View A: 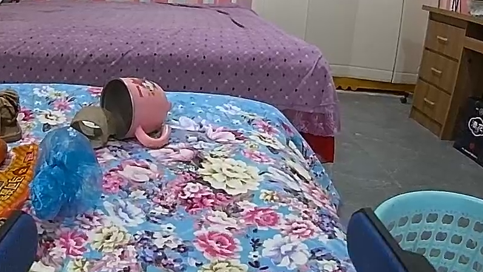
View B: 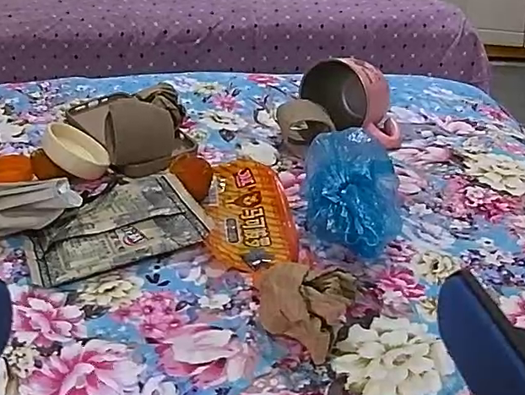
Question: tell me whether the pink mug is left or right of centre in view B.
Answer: right

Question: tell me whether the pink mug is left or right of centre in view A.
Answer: left

